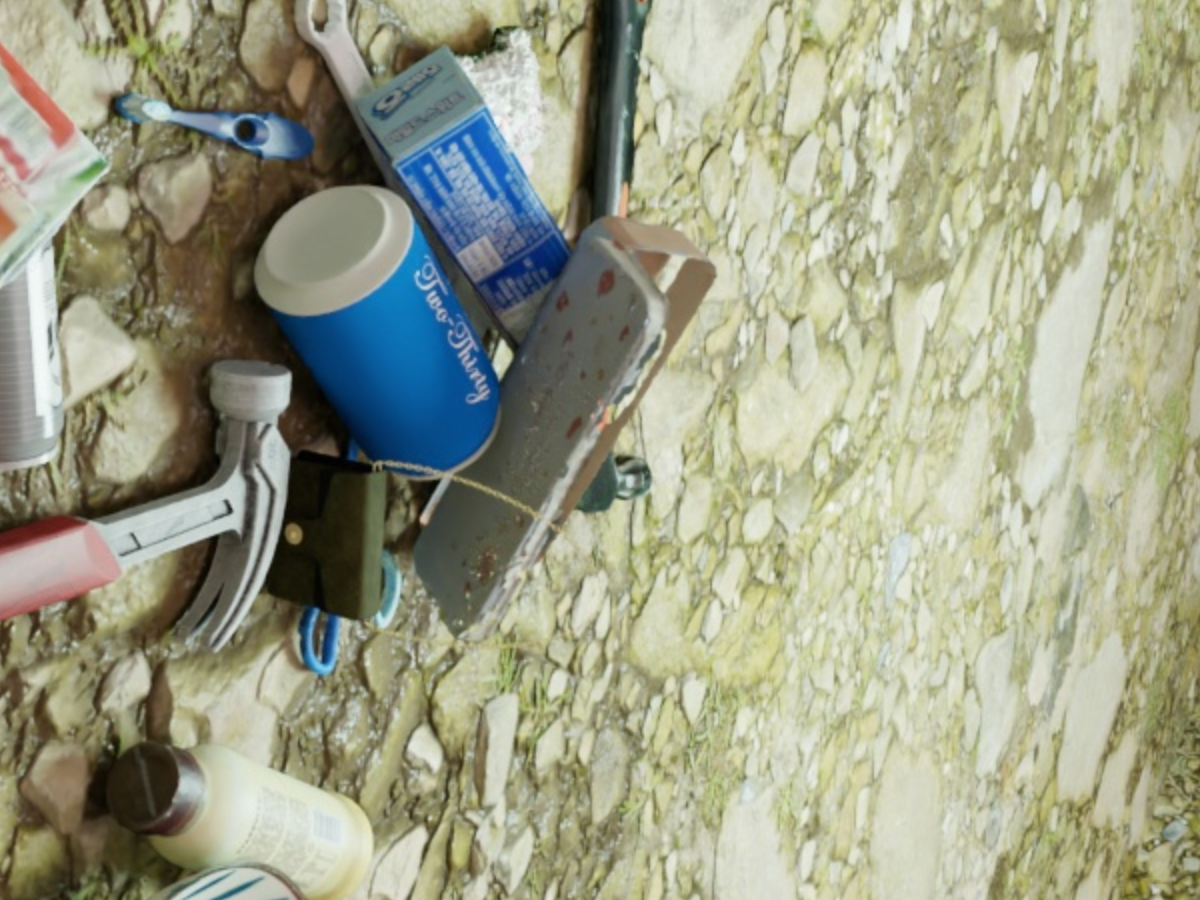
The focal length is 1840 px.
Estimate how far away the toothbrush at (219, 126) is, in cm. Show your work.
Edge pixels: (120, 114), (314, 143)
Physical size parallel to the image plane ≈ 8.8 cm
Size in pixels = sqrt((314 - 120)^2 + (143 - 114)^2) = 196 px
Depth = focal length * physical size / size in pixels = 1840 * 8.8 / 196 = 82.6 cm
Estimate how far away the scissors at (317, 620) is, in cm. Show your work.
Edge pixels: (364, 454), (303, 666)
Physical size parallel to the image plane ≈ 11.3 cm
Size in pixels = sqrt((364 - 303)^2 + (666 - 454)^2) = 221 px
Depth = focal length * physical size / size in pixels = 1840 * 11.3 / 221 = 94.1 cm
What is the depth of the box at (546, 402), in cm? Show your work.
Edge pixels: (667, 226), (444, 622)
Physical size parallel to the image plane ≈ 23.4 cm
Size in pixels = sqrt((667 - 444)^2 + (622 - 226)^2) = 454 px
Depth = focal length * physical size / size in pixels = 1840 * 23.4 / 454 = 94.8 cm
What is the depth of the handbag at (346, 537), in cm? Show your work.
Edge pixels: (299, 652), (614, 464)
Physical size parallel to the image plane ≈ 16.9 cm
Size in pixels = sqrt((614 - 299)^2 + (652 - 464)^2) = 367 px
Depth = focal length * physical size / size in pixels = 1840 * 16.9 / 367 = 84.7 cm
